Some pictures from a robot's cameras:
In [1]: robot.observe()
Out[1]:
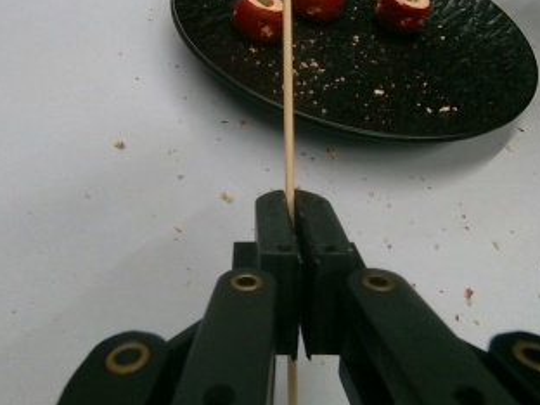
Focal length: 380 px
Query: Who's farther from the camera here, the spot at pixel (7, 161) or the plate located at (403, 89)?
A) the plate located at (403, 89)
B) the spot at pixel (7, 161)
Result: A
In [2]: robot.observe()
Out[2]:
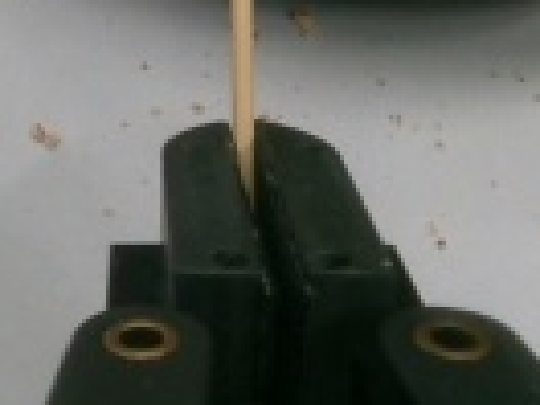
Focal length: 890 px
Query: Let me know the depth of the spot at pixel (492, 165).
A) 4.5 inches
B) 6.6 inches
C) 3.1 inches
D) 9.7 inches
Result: B
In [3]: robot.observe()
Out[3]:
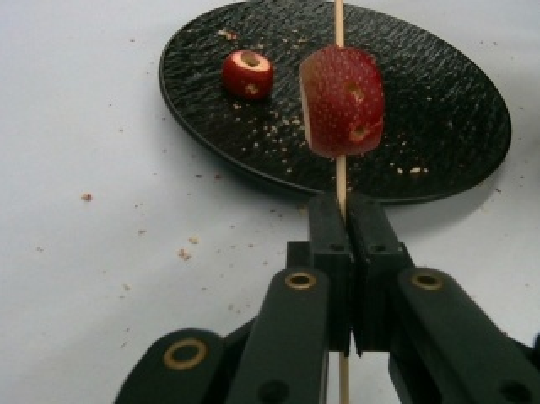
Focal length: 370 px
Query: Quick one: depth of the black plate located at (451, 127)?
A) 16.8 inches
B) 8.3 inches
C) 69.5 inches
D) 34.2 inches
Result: B
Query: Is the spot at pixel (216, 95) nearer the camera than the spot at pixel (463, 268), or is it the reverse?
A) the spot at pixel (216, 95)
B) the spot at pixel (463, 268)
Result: B
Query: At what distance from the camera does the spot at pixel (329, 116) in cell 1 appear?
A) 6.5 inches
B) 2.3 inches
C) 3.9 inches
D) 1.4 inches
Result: A
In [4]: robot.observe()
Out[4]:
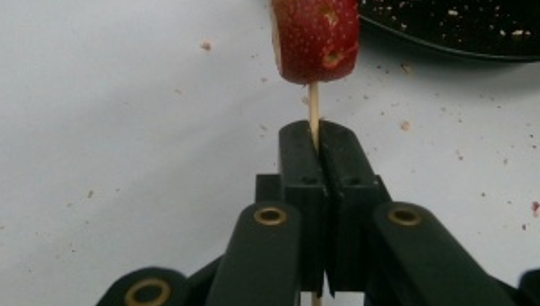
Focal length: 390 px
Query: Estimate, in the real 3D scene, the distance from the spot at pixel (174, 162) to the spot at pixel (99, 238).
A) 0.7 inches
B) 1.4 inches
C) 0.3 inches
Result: B
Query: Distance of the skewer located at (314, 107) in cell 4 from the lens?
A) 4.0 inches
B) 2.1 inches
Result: A
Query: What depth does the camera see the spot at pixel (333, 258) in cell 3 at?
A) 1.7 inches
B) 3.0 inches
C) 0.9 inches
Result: B
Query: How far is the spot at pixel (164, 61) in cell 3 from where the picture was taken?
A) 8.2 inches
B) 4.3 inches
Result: A
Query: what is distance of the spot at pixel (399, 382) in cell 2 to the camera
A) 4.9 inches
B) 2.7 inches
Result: B
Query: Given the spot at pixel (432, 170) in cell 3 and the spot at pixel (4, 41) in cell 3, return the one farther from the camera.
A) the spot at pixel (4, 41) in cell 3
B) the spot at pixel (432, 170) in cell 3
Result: A
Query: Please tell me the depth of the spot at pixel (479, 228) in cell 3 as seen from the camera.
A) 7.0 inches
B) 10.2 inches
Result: A
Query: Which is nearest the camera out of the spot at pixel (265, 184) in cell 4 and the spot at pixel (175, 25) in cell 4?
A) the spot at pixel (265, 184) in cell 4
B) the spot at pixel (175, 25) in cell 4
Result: A
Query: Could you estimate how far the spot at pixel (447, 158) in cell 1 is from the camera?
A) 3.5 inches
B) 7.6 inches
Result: B
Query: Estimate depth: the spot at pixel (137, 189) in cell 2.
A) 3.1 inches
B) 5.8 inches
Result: B
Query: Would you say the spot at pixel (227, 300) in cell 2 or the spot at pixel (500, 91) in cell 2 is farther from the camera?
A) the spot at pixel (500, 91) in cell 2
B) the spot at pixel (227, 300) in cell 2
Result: A
